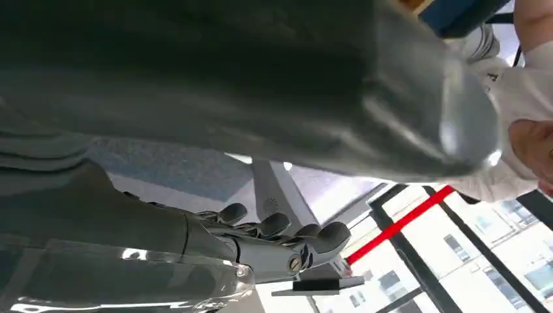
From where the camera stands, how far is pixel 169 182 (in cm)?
183.2

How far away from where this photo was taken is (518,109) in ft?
2.608

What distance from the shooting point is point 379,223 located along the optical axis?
338.6 cm

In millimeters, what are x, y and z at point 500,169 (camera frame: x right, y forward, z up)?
(631, 788, -32)

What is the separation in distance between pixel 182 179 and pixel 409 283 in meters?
2.631

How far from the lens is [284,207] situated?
127.0cm

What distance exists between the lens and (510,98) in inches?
32.14

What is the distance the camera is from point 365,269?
3279 mm

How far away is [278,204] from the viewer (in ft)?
4.238

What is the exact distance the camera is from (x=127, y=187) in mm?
1705

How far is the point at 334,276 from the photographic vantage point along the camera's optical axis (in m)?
1.154

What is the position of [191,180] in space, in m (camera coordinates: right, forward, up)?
(-0.576, 1.894, -0.146)

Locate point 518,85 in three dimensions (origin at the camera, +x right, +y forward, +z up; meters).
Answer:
(0.694, 0.803, 0.210)
